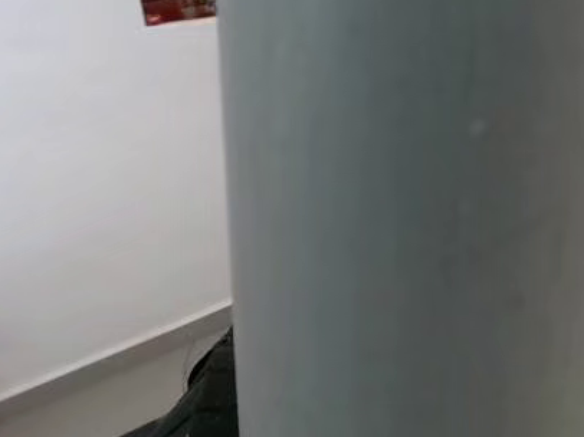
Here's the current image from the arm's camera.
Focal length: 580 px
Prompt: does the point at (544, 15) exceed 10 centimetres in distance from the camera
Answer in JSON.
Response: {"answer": false}

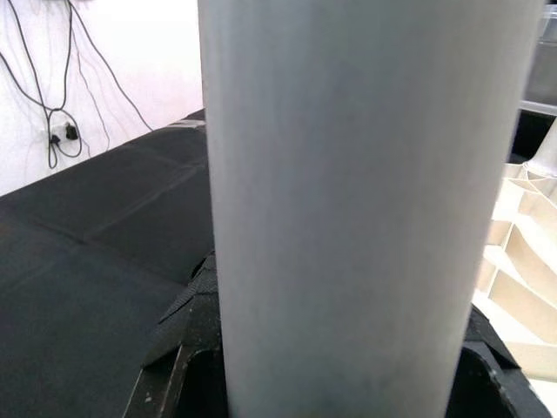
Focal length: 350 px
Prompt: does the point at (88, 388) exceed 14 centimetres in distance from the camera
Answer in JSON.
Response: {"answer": true}

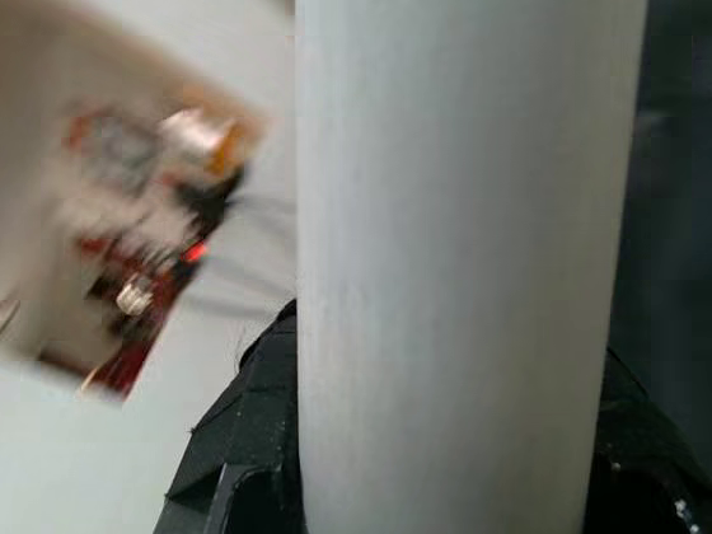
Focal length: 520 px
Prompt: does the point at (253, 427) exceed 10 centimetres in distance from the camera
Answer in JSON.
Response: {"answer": false}

